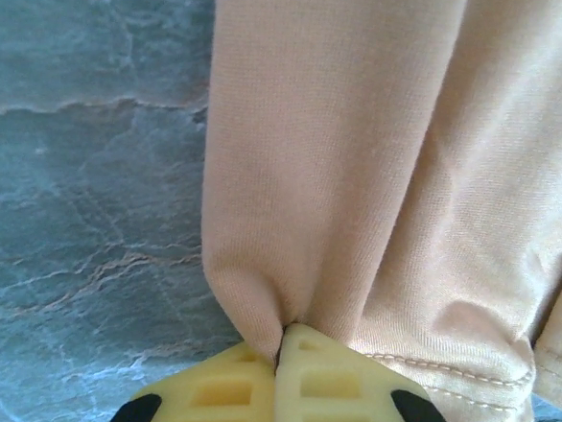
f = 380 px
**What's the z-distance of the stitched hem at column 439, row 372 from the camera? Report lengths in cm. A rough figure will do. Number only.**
10

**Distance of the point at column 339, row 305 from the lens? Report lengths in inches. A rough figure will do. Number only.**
3

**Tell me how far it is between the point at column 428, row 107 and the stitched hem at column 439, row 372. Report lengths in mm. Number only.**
71

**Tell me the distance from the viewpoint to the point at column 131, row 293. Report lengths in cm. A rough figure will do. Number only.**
8

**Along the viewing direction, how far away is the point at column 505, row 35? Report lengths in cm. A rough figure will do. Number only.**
7

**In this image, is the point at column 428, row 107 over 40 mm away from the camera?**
Yes.

